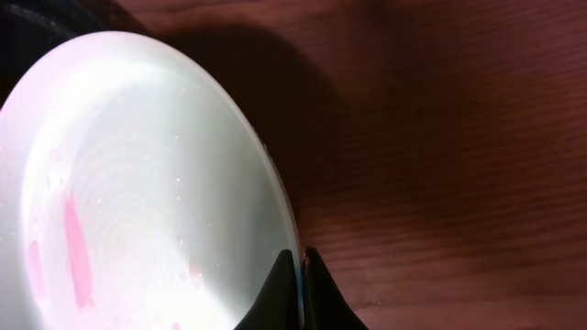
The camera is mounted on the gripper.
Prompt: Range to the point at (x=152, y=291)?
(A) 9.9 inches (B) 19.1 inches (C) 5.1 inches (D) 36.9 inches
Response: C

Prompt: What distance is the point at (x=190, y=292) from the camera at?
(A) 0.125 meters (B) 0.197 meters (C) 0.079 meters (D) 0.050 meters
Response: A

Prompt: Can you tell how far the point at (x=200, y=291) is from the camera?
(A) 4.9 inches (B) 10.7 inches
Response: A

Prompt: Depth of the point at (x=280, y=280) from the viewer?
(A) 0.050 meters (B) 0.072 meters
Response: B

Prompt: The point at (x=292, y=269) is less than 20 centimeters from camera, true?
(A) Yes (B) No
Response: A

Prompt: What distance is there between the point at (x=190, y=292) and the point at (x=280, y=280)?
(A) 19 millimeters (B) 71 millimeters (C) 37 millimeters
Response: B

